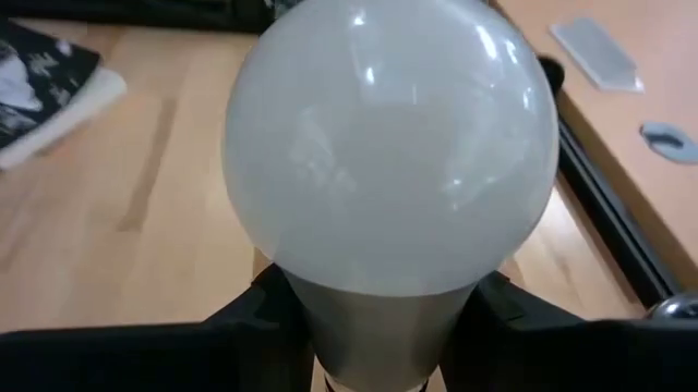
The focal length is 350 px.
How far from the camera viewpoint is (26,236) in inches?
10.51

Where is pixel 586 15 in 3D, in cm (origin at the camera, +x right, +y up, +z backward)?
(45.5, 33.8, -66.6)

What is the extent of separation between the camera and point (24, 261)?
0.255m

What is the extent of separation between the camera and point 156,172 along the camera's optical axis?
320 mm

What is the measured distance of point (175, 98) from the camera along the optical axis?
383 mm

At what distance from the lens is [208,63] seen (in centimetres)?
42.7

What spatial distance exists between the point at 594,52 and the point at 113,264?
0.706 metres

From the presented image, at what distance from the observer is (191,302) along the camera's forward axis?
25.4 centimetres

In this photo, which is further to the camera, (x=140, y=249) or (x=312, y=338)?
(x=140, y=249)

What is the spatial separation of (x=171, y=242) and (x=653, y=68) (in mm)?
741

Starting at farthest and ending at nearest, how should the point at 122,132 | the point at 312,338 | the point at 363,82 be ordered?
1. the point at 122,132
2. the point at 312,338
3. the point at 363,82

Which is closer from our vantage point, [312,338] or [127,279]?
[312,338]

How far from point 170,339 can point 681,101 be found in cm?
71.6

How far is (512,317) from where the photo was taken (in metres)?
0.062

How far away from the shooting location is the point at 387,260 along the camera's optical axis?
54 millimetres

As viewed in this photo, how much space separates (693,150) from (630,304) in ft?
0.914

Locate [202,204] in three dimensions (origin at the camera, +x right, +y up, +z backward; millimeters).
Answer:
(-124, -9, -306)

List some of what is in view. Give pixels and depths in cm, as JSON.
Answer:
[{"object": "lightbulb", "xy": [389, 147], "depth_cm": 5.0}]
